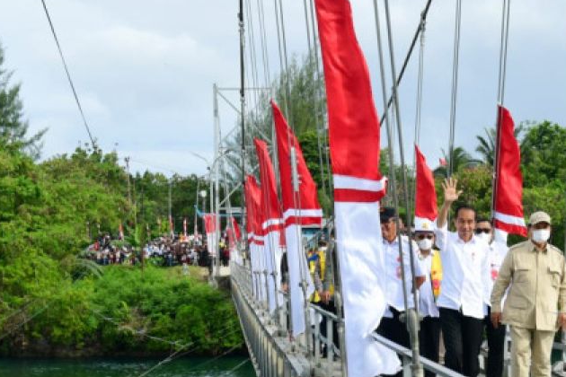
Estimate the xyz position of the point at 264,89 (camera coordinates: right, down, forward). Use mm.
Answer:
(-410, -2222, 26427)

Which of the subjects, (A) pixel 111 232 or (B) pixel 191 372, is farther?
(A) pixel 111 232

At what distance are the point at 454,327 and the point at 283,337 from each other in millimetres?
7364

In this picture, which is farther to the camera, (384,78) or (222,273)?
(222,273)

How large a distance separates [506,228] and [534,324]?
11.2 feet

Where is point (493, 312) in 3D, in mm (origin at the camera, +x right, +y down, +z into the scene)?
(1616, 953, 8900)

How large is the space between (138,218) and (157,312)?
31.1 metres

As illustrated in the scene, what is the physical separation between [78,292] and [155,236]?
3053cm

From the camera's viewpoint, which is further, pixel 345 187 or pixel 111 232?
pixel 111 232

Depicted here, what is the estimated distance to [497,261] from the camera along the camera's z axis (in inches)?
419

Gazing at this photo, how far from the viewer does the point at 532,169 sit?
47899mm

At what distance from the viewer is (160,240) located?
62628 mm

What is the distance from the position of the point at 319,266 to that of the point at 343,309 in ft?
28.3

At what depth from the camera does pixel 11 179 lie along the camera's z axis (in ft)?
150

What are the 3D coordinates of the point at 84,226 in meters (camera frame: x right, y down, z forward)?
(-7.95, 1.53, 46.95)

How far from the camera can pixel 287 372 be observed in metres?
12.7

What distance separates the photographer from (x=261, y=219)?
2239 cm

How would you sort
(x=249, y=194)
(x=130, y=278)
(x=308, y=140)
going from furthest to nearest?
(x=308, y=140), (x=130, y=278), (x=249, y=194)

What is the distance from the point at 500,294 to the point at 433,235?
123 cm

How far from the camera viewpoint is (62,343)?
41.5 metres

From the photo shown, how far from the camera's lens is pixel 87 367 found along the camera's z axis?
3888 centimetres

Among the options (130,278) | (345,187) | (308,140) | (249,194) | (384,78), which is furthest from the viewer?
(308,140)

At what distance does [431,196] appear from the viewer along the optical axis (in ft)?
46.6
